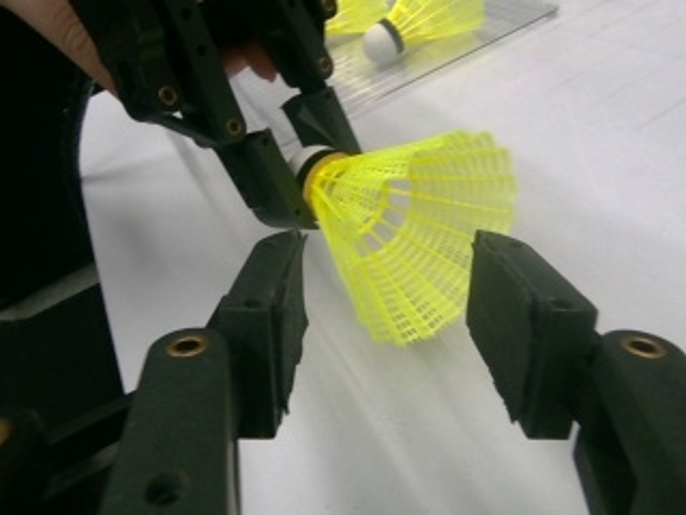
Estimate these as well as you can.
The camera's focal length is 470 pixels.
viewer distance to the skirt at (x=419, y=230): 16 cm
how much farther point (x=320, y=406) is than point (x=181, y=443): 11 cm
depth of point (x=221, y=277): 23 cm
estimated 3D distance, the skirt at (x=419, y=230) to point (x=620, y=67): 20 cm
